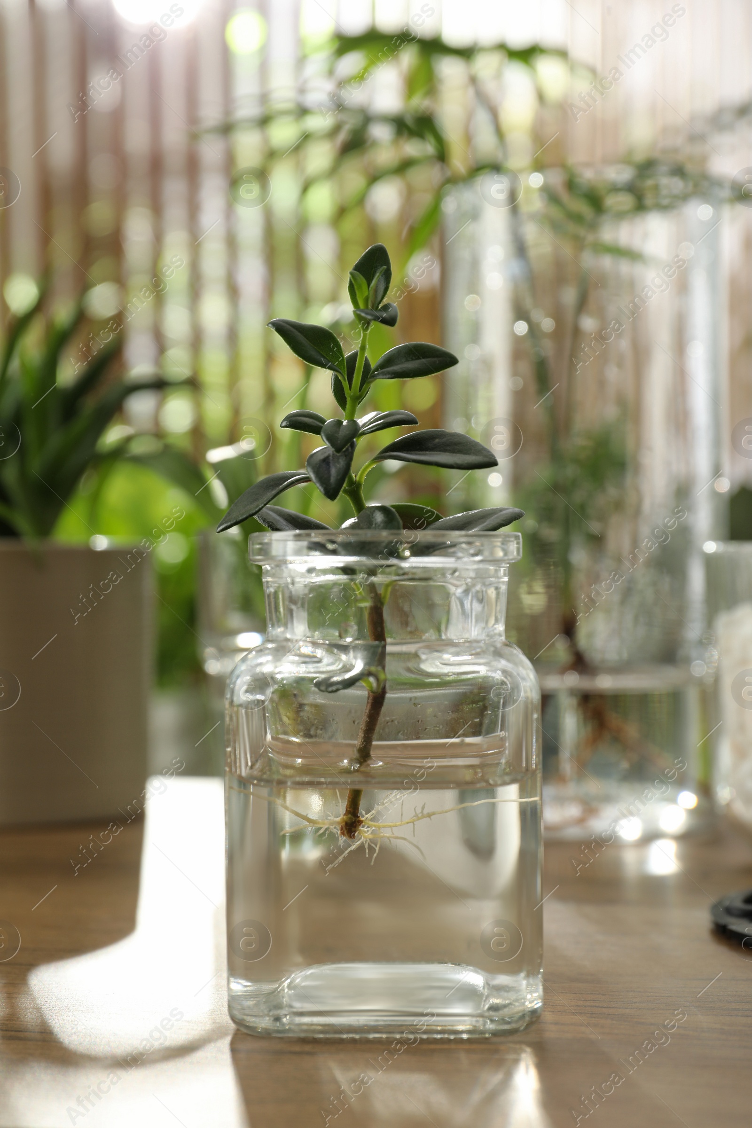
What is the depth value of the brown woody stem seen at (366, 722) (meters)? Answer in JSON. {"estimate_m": 0.328}
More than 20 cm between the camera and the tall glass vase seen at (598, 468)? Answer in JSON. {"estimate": true}
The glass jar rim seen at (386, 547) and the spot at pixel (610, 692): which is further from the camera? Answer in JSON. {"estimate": "spot at pixel (610, 692)"}
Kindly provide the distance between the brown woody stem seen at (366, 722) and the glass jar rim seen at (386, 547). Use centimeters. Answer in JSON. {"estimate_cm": 3.8}
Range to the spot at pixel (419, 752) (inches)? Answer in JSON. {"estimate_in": 13.0}
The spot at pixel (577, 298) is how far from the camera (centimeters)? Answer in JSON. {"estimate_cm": 54.5}
